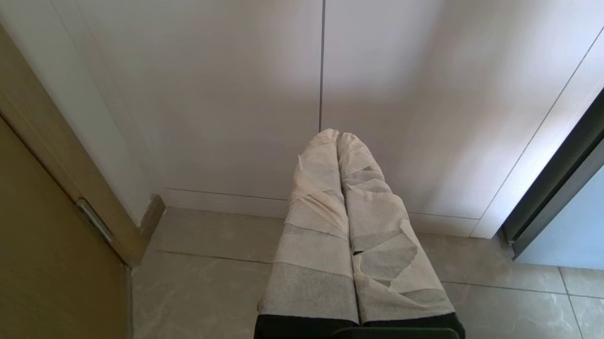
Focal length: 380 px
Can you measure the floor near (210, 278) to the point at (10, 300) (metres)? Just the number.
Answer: 0.541
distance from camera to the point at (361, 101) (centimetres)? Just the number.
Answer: 79.6
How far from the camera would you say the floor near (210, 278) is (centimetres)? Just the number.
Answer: 105.9
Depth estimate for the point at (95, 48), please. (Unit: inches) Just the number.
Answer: 29.6
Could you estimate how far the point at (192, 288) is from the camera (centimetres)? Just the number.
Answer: 103.9
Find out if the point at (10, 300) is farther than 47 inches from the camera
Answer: No
